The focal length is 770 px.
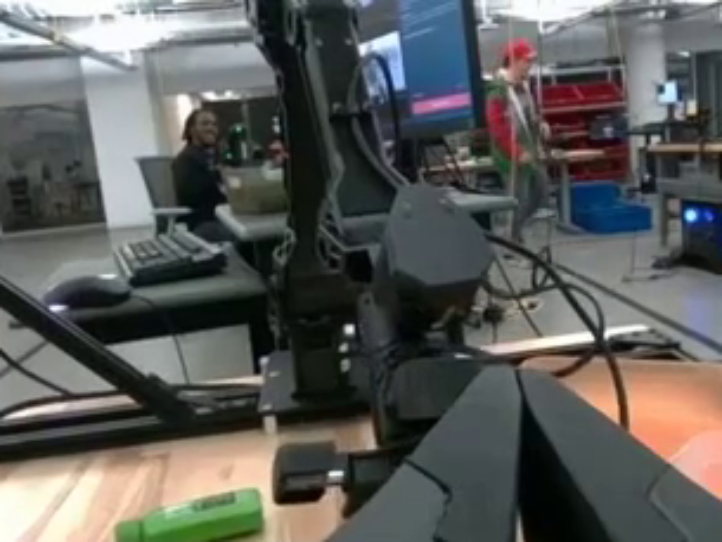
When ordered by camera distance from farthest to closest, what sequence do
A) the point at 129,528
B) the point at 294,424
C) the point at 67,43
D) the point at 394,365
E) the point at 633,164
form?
the point at 633,164, the point at 67,43, the point at 294,424, the point at 129,528, the point at 394,365

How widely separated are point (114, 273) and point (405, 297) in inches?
37.74

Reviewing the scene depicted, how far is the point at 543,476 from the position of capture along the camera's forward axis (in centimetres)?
8.2

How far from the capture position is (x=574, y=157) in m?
5.788

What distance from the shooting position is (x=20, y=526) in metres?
0.624

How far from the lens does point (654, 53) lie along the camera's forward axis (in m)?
5.753

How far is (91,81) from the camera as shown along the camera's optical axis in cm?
542.7

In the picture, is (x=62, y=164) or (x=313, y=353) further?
(x=62, y=164)

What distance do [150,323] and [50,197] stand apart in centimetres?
474.0

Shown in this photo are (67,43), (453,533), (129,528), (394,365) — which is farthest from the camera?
(67,43)

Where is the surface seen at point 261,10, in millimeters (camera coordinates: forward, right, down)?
(646, -80, -215)

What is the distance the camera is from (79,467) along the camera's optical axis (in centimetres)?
73.2

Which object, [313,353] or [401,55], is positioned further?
[401,55]

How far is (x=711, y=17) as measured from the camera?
5.680 metres

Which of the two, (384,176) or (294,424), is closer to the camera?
(384,176)

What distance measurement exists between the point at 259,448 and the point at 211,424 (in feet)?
0.239

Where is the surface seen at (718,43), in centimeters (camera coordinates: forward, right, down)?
(572.1, 278.9, -177.4)

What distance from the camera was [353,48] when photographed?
59.1 cm

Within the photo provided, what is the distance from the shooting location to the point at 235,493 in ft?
1.870

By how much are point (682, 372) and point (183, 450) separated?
0.453 m

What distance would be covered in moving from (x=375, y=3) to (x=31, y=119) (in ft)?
15.697

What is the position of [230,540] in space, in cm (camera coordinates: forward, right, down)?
(55.3, -8.9, 18.9)

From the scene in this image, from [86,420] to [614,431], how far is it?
0.797 m
